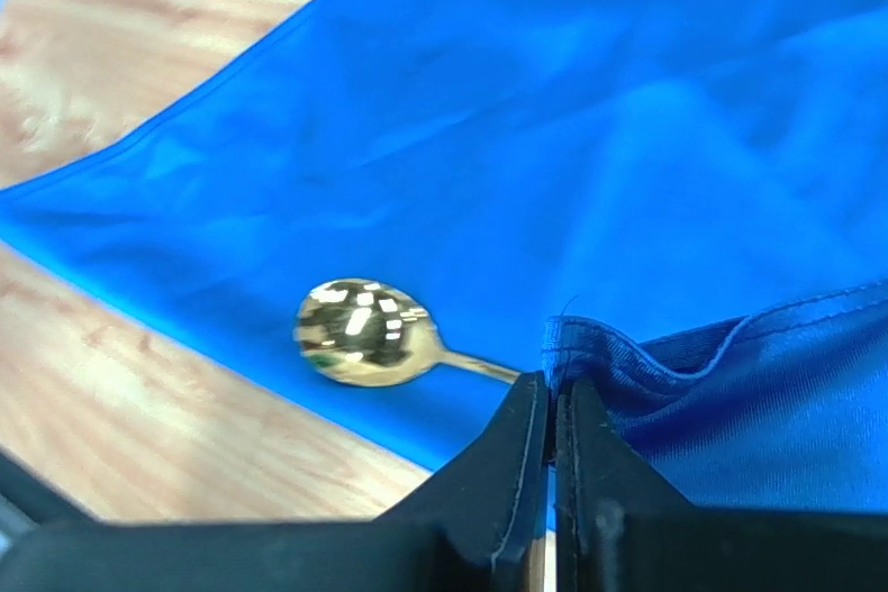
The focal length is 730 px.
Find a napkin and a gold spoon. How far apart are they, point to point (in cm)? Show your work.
Napkin: at (846, 148), depth ≈ 22.8 cm
Gold spoon: at (367, 336), depth ≈ 27.6 cm
Offset across the image ≈ 17.5 cm
Depth offset = 27.6 - 22.8 = 4.8 cm
Straight-line distance = sqrt(offset across the image^2 + depth offset^2) = sqrt(17.5^2 + 4.8^2) = 18.1 cm
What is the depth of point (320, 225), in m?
0.31
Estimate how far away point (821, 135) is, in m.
0.23
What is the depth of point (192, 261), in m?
0.34
